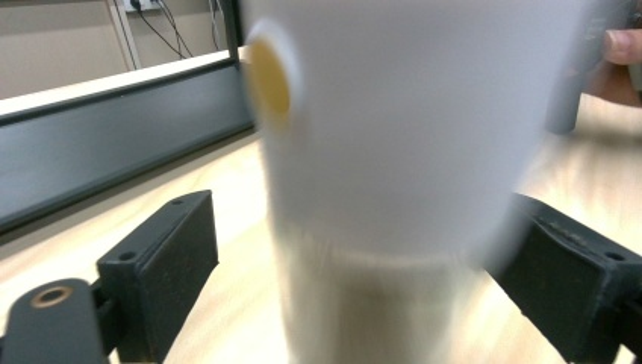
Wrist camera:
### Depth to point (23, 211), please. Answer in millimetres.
Close to 225 mm.

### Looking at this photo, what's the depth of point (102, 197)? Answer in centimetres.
About 24.4 cm.

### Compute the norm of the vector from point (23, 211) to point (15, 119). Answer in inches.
About 6.4 in, straight-line.

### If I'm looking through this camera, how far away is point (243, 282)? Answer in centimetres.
18.7 cm from the camera.

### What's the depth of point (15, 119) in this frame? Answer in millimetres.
I'd say 324 mm.

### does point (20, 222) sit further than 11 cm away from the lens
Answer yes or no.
Yes.

